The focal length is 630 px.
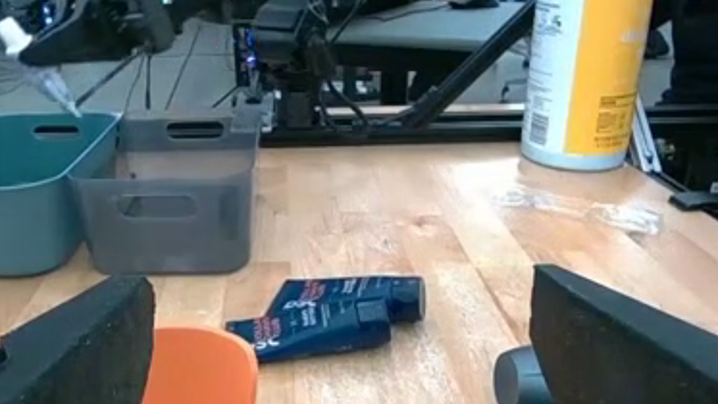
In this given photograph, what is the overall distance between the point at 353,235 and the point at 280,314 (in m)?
0.159

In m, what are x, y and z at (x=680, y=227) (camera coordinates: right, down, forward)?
(0.272, 0.021, 0.569)

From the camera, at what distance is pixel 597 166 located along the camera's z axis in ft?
2.265

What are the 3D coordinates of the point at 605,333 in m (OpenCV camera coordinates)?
(0.032, 0.018, 0.088)

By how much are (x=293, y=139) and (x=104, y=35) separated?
12.06 inches

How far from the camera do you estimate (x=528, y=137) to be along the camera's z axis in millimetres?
718

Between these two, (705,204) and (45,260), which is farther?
(705,204)

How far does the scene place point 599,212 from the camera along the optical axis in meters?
0.596

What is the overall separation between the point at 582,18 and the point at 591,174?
0.530ft

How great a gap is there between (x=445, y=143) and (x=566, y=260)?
29.9 cm

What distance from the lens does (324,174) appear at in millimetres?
676

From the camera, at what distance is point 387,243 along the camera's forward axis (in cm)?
52.9

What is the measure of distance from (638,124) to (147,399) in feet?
2.041

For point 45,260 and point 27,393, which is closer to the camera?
point 27,393

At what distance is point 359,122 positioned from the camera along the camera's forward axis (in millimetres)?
792

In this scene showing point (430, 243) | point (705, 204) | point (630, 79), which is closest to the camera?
point (430, 243)

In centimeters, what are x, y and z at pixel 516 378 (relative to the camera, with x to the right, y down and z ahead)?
(7.5, 8.5, 31.8)

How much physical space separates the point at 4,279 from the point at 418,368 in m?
0.321

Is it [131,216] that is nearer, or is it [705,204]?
[131,216]

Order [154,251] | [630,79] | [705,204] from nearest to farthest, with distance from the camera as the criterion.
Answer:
[154,251]
[705,204]
[630,79]

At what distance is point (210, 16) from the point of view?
59.4 cm

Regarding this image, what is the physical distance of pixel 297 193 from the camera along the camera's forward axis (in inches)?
24.76

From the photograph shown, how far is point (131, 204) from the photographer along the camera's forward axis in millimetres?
440
